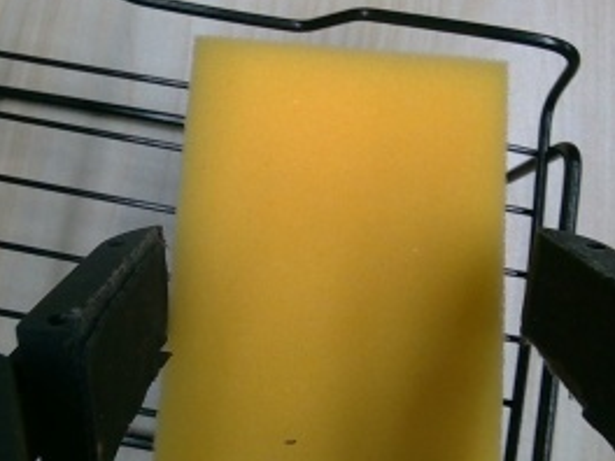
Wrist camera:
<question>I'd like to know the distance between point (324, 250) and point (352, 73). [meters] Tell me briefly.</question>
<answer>0.040 m or so.</answer>
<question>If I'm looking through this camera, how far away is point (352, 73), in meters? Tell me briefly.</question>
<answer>Maybe 0.113 m.</answer>
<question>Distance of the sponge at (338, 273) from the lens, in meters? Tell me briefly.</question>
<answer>About 0.109 m from the camera.</answer>
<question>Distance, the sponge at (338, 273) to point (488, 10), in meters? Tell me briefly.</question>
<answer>Looks like 0.131 m.</answer>
